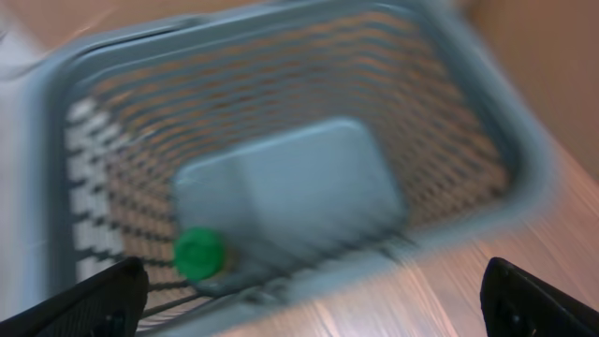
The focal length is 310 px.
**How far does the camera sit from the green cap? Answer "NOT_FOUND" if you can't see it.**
The depth is 385 millimetres.

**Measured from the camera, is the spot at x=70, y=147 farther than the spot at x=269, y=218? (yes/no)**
no

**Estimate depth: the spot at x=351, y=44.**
The depth is 407 millimetres.

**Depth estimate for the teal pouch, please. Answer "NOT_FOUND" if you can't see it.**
NOT_FOUND

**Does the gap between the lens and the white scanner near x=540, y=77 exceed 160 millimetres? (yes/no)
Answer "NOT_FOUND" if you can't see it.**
NOT_FOUND

